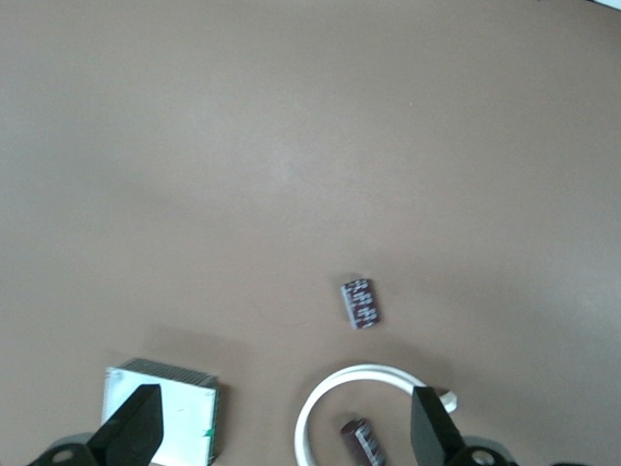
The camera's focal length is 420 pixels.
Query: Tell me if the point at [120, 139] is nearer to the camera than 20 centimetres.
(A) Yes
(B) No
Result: B
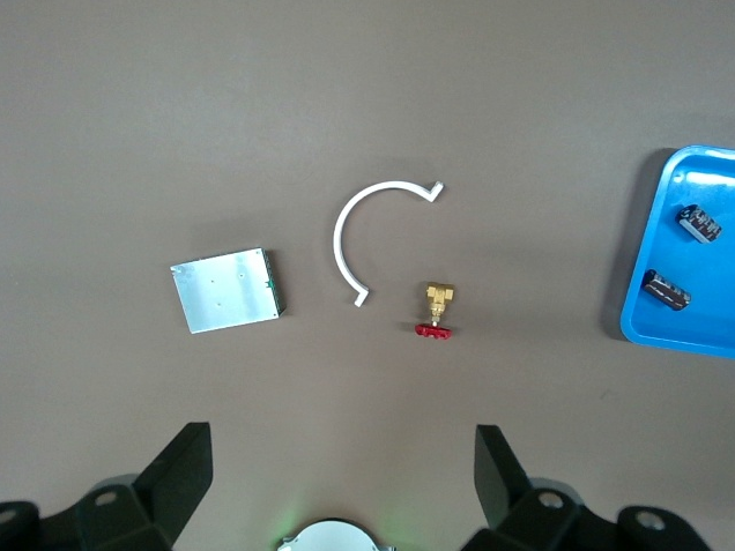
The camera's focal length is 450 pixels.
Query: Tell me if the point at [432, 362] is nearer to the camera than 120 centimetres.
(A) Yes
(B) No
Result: A
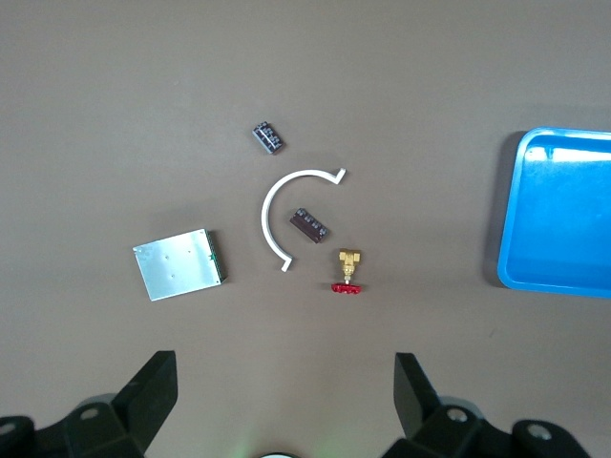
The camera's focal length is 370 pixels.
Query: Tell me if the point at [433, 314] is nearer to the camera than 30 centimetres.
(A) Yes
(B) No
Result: B
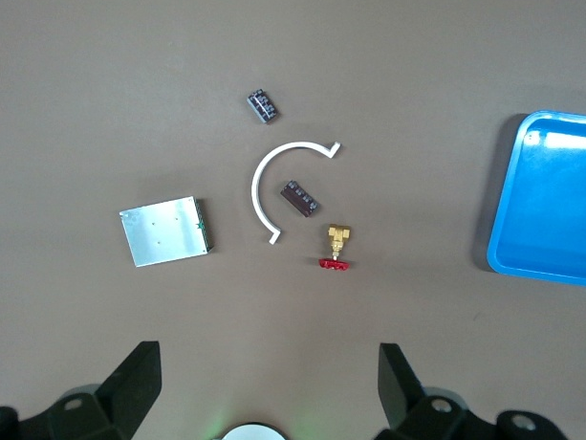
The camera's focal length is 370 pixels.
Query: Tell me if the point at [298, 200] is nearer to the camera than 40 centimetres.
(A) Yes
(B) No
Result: B
